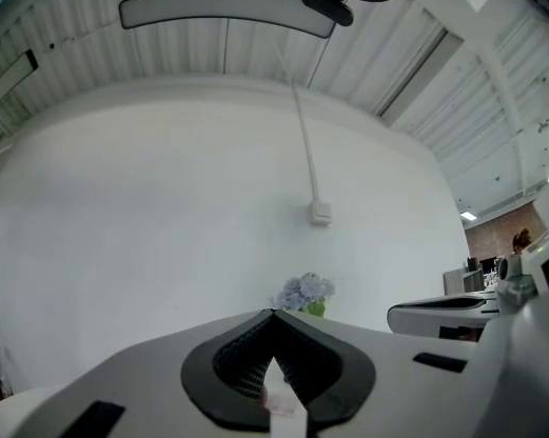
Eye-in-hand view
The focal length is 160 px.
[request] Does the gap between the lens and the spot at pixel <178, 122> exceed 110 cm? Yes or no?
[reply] no
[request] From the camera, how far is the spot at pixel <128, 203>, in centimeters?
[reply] 48.7
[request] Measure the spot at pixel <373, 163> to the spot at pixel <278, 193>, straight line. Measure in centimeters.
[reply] 72.2
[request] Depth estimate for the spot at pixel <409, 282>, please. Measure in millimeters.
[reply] 642
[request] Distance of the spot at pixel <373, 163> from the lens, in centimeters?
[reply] 91.9
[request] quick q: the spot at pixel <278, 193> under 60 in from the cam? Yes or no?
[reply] yes
